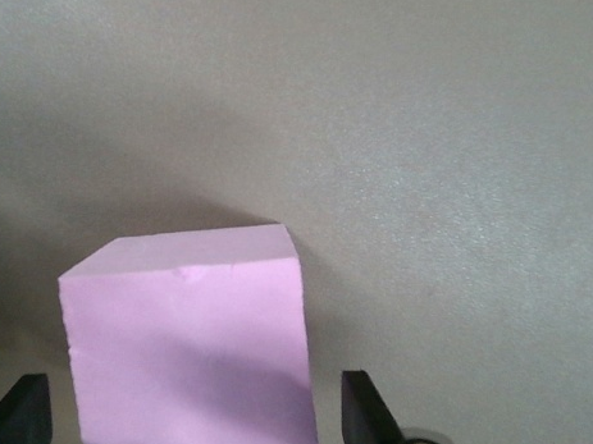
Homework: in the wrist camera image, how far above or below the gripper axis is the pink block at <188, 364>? up: 2.2 centimetres
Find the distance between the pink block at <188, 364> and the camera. 12.6 centimetres
